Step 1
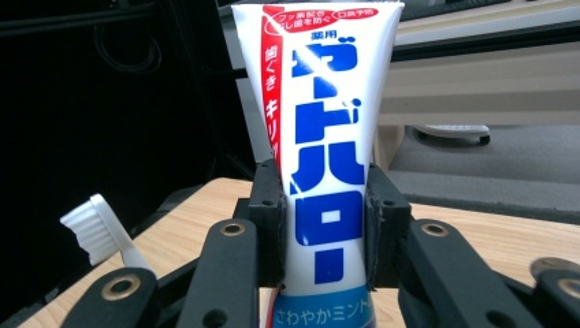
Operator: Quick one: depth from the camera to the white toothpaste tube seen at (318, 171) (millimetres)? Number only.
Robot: 83
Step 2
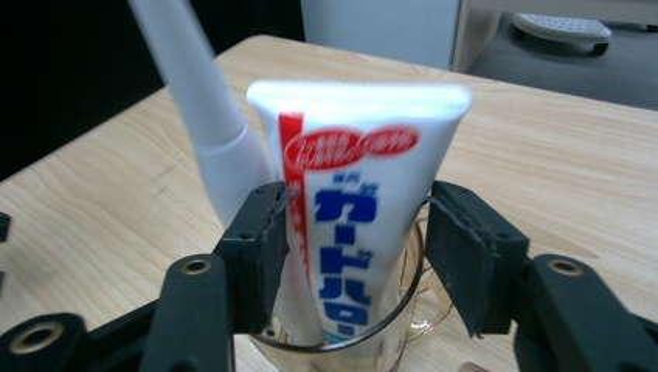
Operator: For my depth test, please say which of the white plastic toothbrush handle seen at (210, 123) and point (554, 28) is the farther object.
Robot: point (554, 28)
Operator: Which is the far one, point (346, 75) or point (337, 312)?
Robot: point (346, 75)
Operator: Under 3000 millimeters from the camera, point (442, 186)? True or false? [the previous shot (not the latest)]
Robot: true
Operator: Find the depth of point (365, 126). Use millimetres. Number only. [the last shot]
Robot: 79
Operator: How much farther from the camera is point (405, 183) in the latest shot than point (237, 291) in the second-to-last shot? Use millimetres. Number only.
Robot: 34
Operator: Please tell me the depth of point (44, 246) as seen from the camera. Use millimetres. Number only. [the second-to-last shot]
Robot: 1071
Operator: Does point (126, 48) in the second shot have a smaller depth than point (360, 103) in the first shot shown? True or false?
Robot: false
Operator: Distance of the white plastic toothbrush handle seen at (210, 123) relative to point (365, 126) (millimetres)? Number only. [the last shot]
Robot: 40
